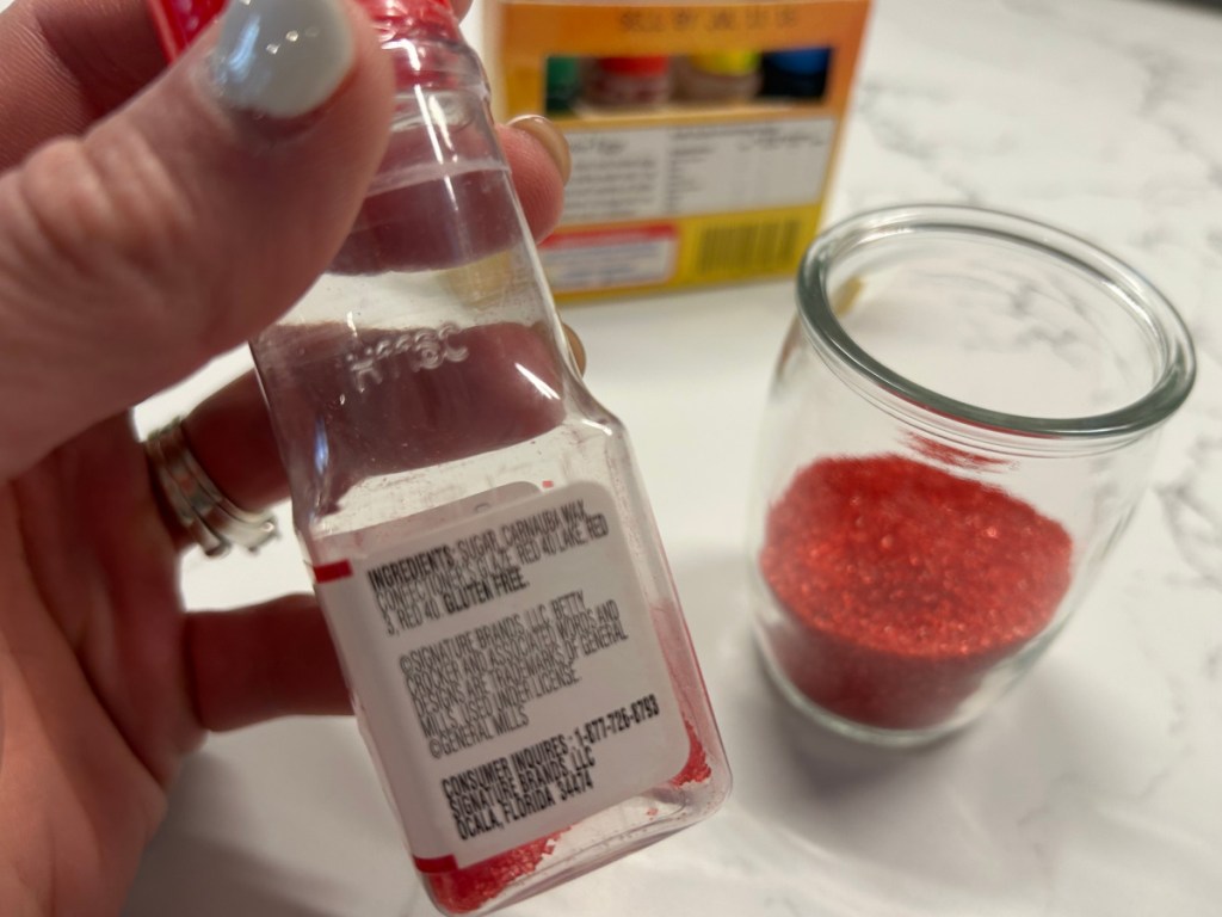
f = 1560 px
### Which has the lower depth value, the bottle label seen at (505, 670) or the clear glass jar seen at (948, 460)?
The bottle label.

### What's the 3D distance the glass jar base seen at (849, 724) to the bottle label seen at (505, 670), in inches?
~3.1 in.

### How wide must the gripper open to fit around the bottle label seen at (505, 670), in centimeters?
~3.6 cm.

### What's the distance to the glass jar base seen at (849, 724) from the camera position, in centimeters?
~24.3 cm.

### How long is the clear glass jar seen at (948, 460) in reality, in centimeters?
~8.3 cm.

